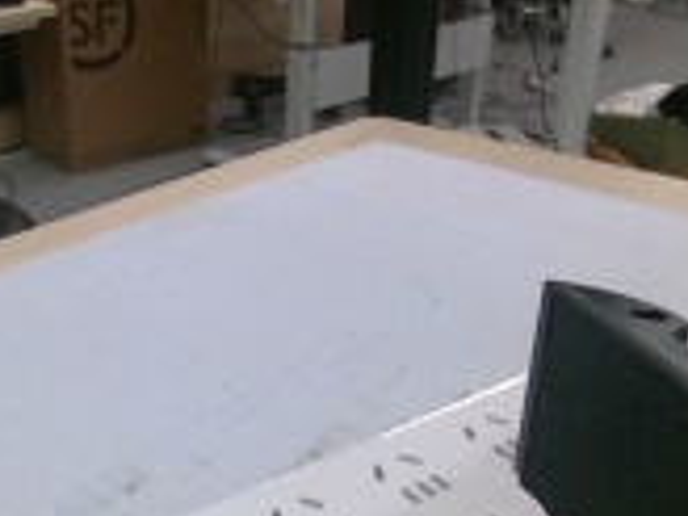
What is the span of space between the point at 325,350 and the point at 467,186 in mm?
253

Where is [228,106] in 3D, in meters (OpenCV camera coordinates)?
(-0.404, -0.518, 3.172)

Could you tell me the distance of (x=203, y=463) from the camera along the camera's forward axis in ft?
1.152

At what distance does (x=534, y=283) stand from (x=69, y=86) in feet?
7.482

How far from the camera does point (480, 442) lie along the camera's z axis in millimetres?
328

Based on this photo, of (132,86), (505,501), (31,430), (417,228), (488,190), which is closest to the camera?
(505,501)

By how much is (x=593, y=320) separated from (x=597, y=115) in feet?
7.728

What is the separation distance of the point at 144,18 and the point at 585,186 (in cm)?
227.2

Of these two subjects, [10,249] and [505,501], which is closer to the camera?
[505,501]

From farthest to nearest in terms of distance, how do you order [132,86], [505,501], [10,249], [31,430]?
[132,86]
[10,249]
[31,430]
[505,501]

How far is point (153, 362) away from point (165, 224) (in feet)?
0.566

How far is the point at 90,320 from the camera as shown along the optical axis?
45.3cm

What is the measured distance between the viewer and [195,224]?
577mm

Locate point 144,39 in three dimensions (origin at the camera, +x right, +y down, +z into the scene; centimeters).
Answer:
(-60.0, -65.6, 272.8)

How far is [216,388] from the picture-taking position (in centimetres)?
40.3

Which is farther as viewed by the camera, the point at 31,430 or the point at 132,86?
the point at 132,86

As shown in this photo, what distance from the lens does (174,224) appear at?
0.575 m

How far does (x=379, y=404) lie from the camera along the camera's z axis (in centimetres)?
40.0

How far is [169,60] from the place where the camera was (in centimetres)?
283.0

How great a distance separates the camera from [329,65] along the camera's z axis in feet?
8.014

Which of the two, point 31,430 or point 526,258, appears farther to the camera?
point 526,258

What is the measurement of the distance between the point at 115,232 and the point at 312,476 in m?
0.301

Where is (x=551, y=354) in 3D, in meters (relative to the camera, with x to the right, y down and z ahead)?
(0.023, 0.011, 0.112)
